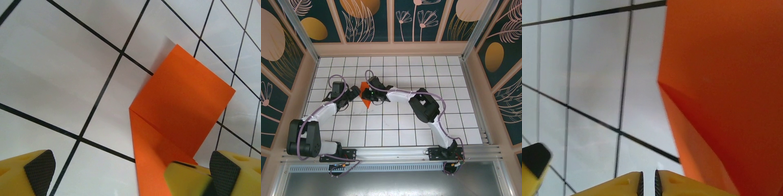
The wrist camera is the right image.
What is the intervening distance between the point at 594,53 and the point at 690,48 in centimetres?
11.0

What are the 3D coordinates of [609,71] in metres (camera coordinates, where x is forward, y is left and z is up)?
(0.180, 0.039, 0.023)

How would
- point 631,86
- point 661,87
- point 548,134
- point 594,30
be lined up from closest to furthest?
point 661,87 < point 631,86 < point 594,30 < point 548,134

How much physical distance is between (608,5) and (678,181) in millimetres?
158

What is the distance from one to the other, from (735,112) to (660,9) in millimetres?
85

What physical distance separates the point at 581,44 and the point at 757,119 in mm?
181

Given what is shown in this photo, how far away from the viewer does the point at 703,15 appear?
0.114 metres

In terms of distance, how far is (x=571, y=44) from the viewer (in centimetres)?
22.6

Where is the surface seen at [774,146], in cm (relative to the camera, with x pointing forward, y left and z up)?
(9.1, -5.5, -2.2)

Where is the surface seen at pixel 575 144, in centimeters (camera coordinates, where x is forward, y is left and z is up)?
(23.1, 9.0, -5.4)

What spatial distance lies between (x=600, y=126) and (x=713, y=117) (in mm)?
118

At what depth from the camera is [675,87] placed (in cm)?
12.9

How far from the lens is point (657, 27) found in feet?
0.463

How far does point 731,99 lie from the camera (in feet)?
0.341

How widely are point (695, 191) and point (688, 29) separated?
8.9 cm

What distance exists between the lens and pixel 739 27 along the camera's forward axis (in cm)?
10.0

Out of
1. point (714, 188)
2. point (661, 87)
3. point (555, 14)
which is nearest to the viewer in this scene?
point (714, 188)

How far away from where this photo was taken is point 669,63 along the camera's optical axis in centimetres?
13.2

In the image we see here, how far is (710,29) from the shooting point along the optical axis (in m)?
0.110

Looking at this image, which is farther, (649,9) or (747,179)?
(649,9)

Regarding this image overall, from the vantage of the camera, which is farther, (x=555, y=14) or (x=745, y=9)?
(x=555, y=14)

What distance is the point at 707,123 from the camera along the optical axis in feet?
0.373

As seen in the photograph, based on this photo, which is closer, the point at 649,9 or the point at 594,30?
the point at 649,9
